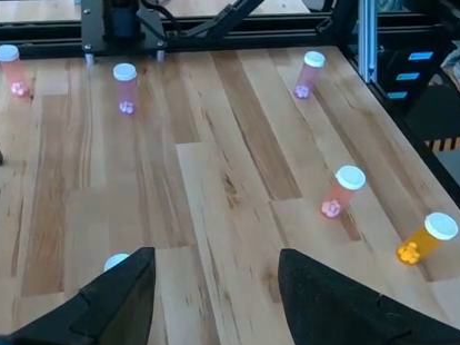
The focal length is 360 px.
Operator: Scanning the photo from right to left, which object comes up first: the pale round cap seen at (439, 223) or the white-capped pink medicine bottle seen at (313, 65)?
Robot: The pale round cap
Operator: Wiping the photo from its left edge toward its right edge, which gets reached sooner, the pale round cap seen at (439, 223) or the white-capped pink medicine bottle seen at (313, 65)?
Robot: The white-capped pink medicine bottle
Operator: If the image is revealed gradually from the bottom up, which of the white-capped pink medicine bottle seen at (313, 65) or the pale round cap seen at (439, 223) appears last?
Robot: The white-capped pink medicine bottle
